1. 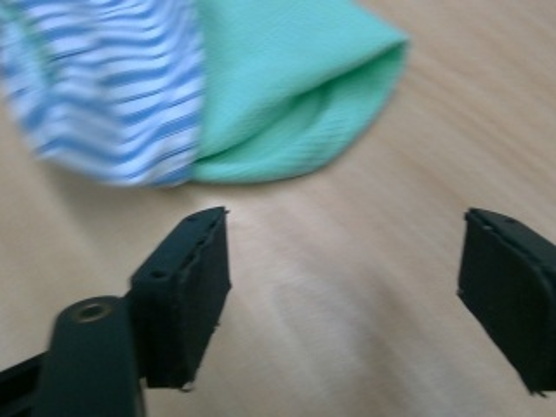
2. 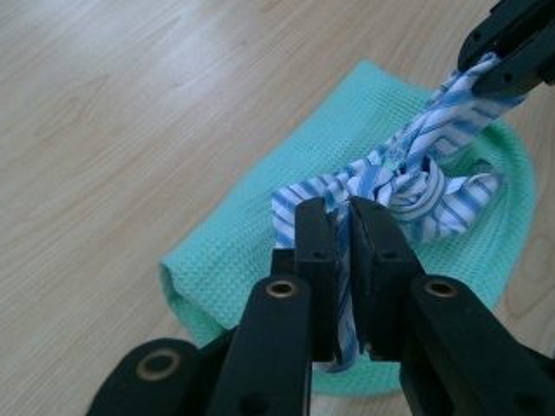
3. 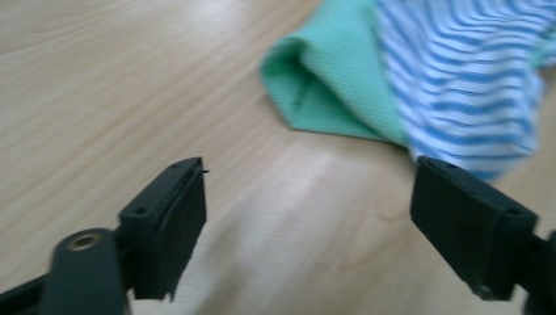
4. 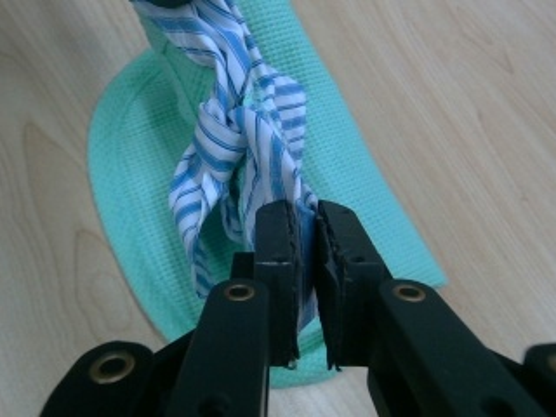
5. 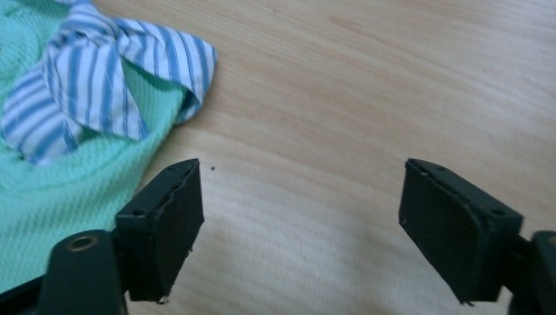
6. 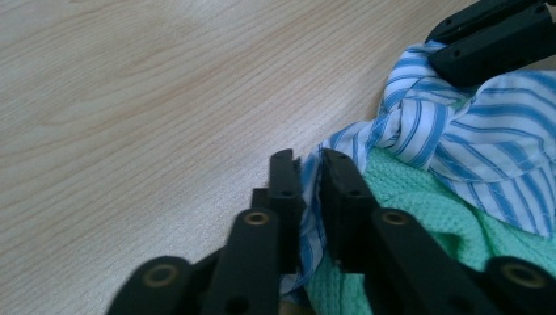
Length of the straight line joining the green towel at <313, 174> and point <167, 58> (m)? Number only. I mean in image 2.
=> 0.152
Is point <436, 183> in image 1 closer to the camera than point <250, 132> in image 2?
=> yes
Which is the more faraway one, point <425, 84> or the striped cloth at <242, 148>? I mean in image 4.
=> point <425, 84>
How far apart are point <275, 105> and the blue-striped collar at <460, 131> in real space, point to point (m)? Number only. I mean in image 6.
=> 0.072
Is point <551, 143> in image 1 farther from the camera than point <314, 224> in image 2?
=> yes
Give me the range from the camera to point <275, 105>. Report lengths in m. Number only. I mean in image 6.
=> 0.126
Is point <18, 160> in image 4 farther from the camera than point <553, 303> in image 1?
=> yes
